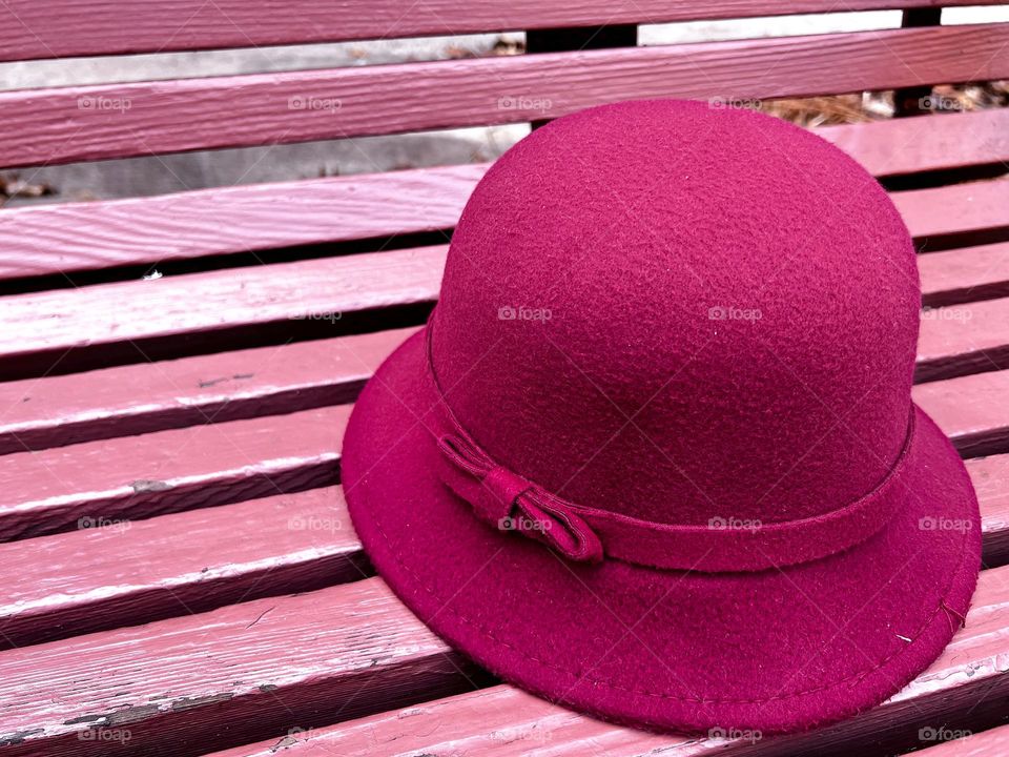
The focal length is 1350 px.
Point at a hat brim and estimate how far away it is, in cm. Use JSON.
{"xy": [662, 615], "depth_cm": 51.1}
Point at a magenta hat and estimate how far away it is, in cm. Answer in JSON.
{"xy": [674, 432], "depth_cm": 48.6}
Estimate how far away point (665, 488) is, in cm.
49.4
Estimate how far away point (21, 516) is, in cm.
60.7
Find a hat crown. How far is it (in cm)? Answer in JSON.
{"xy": [680, 315], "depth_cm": 47.0}
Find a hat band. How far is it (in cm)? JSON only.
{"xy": [647, 536], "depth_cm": 50.3}
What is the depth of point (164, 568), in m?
0.581
